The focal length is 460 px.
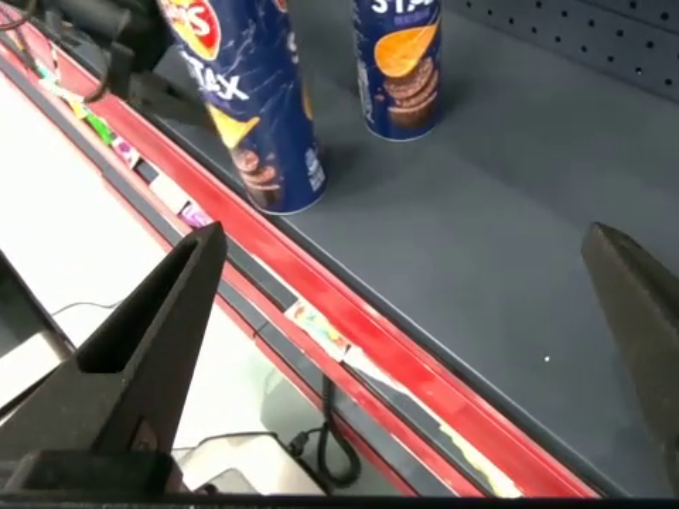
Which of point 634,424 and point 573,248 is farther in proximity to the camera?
point 573,248

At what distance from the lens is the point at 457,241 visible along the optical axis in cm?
32.7

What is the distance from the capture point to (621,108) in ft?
1.23

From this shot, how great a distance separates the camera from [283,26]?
234 millimetres

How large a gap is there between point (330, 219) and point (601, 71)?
0.923 feet

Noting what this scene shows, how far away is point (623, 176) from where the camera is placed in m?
0.34

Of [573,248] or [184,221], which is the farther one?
[184,221]

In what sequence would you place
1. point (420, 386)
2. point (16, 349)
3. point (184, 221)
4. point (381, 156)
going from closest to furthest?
point (420, 386) < point (381, 156) < point (16, 349) < point (184, 221)

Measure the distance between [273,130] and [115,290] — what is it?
139.0 cm

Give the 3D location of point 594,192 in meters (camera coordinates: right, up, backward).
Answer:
(0.189, 0.046, -0.334)

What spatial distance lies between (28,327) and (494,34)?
561 mm

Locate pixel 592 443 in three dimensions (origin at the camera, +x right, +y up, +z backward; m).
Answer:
(0.138, -0.104, -0.246)

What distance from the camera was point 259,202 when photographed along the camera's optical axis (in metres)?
0.35

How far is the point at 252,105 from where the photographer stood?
253 millimetres

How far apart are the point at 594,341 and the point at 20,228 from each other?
1.90m

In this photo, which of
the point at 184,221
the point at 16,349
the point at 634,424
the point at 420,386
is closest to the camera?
the point at 634,424

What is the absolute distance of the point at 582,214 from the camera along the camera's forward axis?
32.6cm

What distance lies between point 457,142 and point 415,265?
0.12 m

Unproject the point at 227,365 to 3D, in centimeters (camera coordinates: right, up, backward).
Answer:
(-31.3, -31.0, -130.8)

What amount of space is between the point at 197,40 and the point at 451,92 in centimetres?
25.6

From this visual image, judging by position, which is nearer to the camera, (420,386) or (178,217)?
(420,386)

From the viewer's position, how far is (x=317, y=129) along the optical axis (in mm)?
412

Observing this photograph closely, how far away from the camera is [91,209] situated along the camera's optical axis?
1.65 meters
